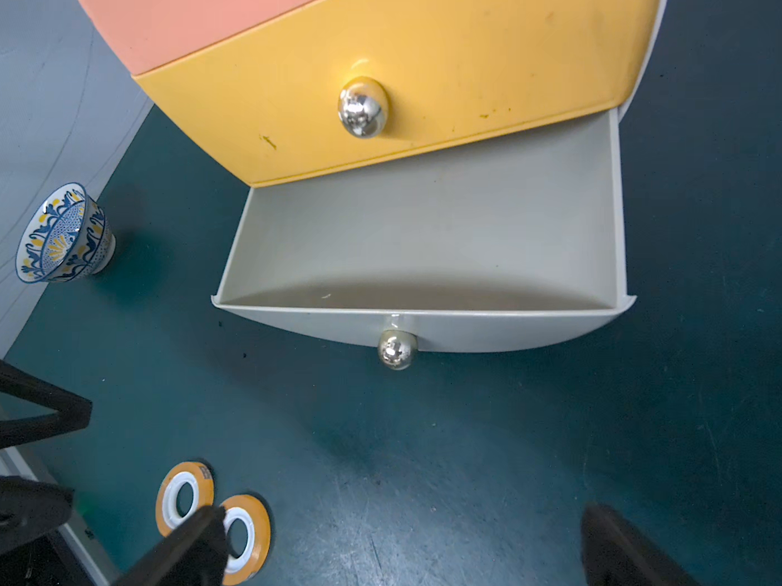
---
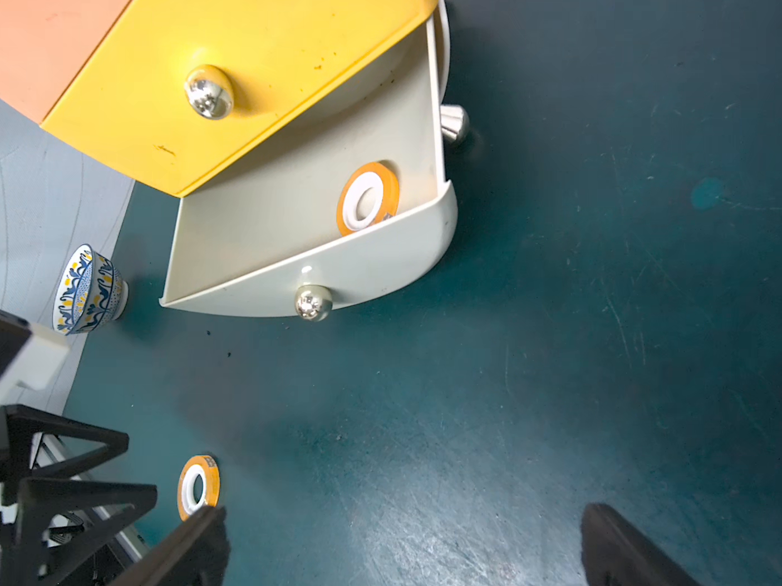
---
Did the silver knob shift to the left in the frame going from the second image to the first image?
no

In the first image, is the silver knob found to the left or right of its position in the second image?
right

